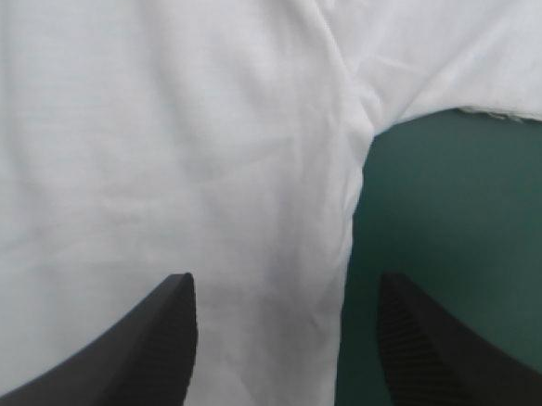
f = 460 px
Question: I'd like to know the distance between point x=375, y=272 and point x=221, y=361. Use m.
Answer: Just about 0.063 metres.

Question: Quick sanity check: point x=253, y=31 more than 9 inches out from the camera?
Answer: No

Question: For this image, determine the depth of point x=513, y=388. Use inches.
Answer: 2.7 inches, roughly.

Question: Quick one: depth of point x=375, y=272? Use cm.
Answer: The depth is 15.6 centimetres.

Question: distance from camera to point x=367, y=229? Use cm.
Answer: Roughly 15.5 centimetres.

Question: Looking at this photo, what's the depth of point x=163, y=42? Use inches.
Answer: Close to 6.1 inches.

